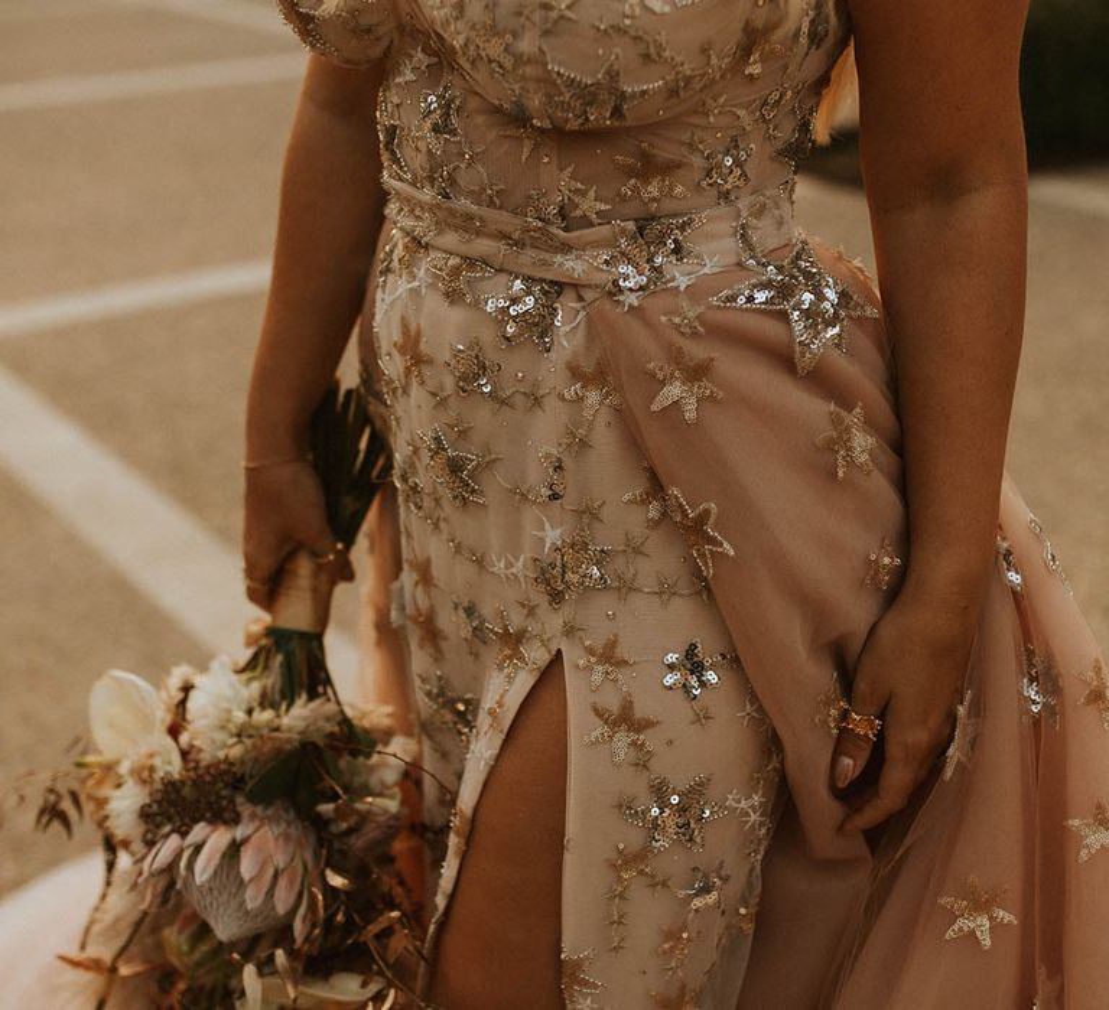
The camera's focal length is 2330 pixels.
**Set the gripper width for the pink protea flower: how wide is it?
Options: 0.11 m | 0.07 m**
0.11 m

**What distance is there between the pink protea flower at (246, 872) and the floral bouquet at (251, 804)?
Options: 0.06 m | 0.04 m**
0.06 m

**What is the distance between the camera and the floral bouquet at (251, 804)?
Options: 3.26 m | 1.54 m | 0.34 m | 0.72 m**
1.54 m

